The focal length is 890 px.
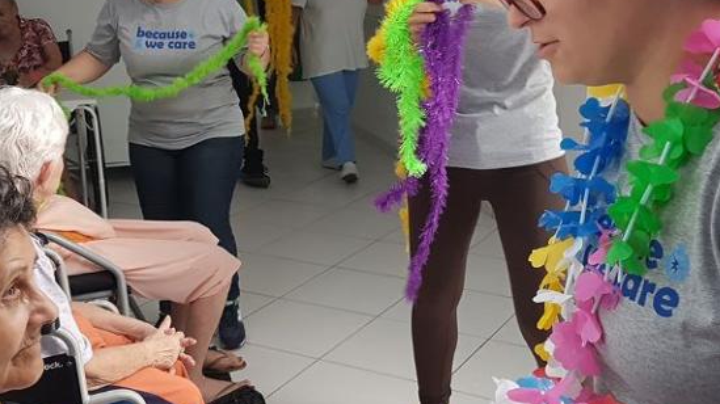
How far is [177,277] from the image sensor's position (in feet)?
9.45

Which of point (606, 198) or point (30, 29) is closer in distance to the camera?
point (606, 198)

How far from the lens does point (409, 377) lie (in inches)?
137

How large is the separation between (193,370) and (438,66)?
126 centimetres

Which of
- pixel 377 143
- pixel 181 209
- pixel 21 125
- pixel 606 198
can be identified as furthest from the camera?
pixel 377 143

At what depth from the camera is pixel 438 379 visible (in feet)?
9.59

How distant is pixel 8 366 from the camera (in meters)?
1.34

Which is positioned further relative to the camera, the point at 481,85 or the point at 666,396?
the point at 481,85

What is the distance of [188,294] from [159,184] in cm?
73

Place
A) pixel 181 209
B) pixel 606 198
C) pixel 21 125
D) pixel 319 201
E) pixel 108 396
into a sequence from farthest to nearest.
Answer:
pixel 319 201 → pixel 181 209 → pixel 21 125 → pixel 108 396 → pixel 606 198

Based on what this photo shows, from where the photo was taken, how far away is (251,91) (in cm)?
538

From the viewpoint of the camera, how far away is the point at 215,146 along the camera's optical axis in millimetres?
3472

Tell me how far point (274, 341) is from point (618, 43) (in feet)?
9.68

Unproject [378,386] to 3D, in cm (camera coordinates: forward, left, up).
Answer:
(341, -7, -70)

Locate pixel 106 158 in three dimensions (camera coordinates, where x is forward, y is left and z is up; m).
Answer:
(6.44, 1.84, 0.32)

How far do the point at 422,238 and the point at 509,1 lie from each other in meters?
1.48

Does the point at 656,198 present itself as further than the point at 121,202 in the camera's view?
No

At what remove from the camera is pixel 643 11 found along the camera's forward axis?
40.7 inches

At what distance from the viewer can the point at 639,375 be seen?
108cm

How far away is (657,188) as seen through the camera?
3.45 feet

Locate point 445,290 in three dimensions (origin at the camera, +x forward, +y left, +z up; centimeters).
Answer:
(273, -26, -27)

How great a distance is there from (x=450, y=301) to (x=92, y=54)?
69.0 inches

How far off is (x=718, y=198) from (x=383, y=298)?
3.42m
